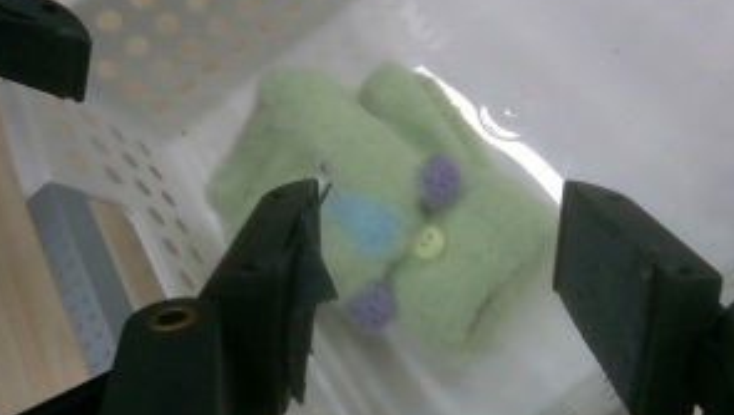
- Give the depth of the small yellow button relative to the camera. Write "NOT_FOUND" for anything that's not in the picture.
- 176mm.
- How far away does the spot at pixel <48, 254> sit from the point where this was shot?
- 160mm.
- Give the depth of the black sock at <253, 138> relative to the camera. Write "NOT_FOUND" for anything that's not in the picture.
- NOT_FOUND
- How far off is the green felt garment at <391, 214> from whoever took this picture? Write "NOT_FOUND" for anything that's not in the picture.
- 170mm.
